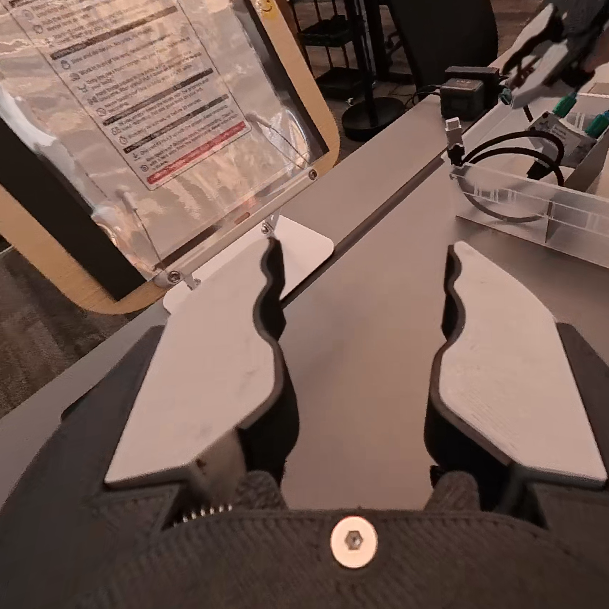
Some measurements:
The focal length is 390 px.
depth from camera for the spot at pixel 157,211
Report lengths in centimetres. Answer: around 40.0 cm
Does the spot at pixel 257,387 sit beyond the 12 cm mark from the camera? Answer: no
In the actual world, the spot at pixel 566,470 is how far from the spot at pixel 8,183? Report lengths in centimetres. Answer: around 41.9 cm
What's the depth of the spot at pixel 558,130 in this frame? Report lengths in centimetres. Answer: around 46.2 cm
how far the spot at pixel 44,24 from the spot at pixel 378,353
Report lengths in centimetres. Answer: around 41.6 cm
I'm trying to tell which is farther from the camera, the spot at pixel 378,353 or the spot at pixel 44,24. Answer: the spot at pixel 378,353
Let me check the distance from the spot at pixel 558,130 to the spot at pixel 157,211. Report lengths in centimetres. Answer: around 50.6 cm
